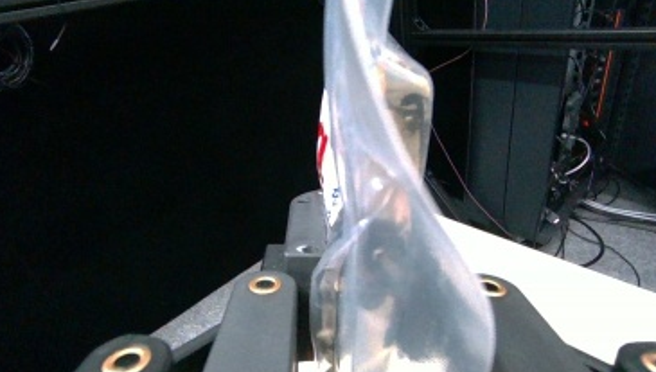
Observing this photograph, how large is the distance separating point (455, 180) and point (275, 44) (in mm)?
810

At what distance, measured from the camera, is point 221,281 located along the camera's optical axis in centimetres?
118.0

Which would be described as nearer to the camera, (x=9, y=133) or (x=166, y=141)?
(x=9, y=133)

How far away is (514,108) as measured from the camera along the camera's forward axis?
1.194 m

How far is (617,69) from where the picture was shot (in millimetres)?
1480

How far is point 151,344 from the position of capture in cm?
5.9

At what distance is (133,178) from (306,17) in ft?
2.100

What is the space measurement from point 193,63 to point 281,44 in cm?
26.5

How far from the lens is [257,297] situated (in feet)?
0.234

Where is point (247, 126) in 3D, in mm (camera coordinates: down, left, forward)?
(-164, 224, 1076)

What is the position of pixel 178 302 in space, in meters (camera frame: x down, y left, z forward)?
(0.335, 0.428, 1.097)

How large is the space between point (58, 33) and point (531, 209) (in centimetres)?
135.9

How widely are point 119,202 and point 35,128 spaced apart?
9.11 inches

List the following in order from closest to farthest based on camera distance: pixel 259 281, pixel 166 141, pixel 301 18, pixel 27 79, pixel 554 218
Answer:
pixel 259 281
pixel 27 79
pixel 166 141
pixel 301 18
pixel 554 218

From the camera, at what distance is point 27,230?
0.783m

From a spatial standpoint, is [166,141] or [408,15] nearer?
[166,141]

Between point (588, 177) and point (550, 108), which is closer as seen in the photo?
point (550, 108)

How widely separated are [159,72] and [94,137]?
0.201 m

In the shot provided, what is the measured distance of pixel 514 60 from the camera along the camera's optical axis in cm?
113.0

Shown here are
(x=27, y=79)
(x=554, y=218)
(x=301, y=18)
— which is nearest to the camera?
(x=27, y=79)

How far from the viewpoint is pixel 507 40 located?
102.4 cm

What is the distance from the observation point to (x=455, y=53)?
3.986 ft

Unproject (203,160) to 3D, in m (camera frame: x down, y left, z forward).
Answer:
(-0.066, 0.325, 1.015)
